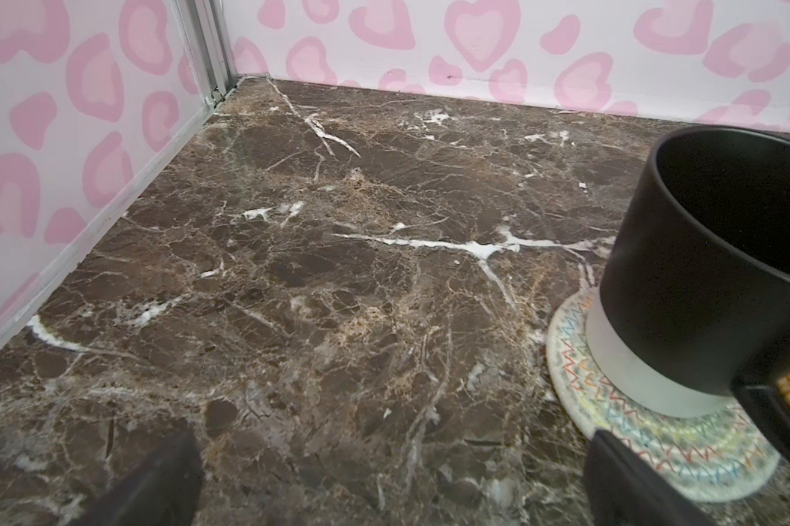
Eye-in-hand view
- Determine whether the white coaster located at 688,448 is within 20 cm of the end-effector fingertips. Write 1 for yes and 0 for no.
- 1
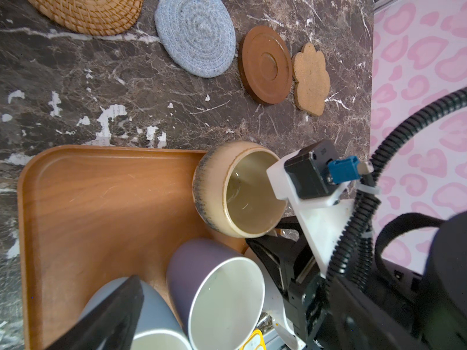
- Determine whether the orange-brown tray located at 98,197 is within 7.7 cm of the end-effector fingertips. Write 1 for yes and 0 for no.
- 0
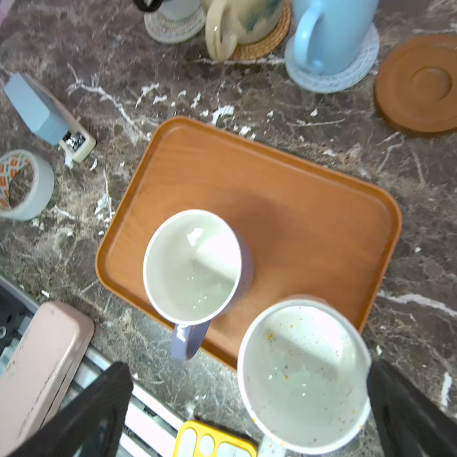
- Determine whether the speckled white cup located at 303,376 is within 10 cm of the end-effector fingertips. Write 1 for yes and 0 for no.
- 0
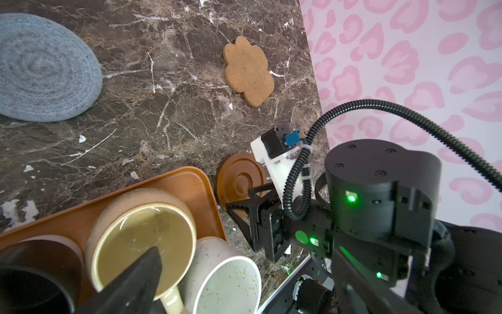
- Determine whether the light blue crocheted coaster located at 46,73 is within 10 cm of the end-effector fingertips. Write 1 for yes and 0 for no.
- 0
